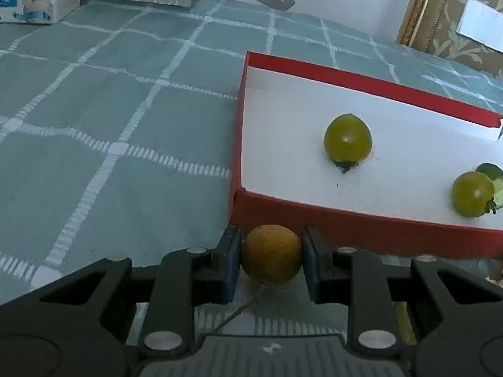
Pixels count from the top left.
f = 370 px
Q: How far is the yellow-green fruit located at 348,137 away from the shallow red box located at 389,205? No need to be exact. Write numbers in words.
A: Two inches.
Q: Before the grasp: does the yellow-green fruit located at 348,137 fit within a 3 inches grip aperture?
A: Yes.
